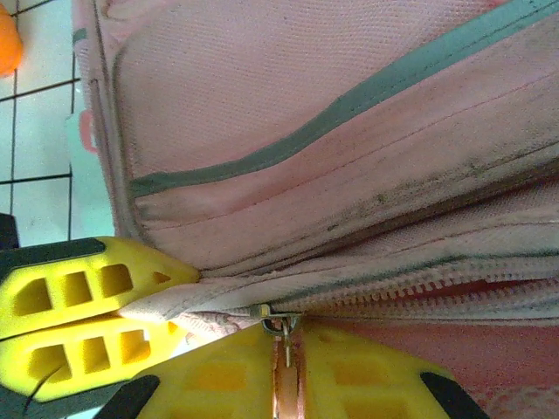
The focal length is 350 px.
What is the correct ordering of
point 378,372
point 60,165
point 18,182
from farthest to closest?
point 18,182
point 60,165
point 378,372

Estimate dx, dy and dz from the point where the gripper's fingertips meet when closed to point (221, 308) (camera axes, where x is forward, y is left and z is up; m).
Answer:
(0.009, 0.019, 0.006)

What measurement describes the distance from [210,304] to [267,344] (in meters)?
0.03

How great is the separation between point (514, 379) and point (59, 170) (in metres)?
0.41

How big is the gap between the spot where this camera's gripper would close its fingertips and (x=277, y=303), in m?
0.01

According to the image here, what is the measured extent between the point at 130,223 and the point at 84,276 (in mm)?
51

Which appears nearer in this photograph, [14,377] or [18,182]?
[14,377]

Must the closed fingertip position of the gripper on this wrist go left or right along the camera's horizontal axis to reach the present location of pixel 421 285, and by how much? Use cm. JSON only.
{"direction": "right", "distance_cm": 3.6}

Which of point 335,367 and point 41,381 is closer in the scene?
point 335,367

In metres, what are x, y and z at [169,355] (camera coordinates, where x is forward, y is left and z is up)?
(0.116, 0.037, -0.048)

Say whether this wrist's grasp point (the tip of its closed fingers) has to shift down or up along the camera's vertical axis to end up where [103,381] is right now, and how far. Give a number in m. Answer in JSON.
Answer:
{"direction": "down", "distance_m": 0.018}

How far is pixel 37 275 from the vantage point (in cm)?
10.3

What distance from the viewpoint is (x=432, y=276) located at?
0.299ft

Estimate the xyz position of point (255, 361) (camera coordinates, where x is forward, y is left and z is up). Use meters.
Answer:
(0.069, 0.005, -0.030)

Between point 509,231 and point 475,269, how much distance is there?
0.49 inches

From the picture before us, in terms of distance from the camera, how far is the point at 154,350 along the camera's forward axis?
0.11 meters

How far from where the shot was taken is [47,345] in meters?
0.10

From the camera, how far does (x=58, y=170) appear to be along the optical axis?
0.36 m

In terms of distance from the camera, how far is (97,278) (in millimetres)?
109

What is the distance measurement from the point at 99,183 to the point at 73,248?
255 millimetres

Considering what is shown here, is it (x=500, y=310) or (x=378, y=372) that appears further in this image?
(x=500, y=310)

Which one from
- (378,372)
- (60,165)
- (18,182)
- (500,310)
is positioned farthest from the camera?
(18,182)

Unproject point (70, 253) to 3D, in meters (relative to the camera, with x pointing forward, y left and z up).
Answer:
(0.108, 0.066, -0.013)

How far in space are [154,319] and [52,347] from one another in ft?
0.10

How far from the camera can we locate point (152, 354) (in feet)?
0.37

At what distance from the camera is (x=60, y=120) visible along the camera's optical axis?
36.4cm

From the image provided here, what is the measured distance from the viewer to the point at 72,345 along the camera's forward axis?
103 mm
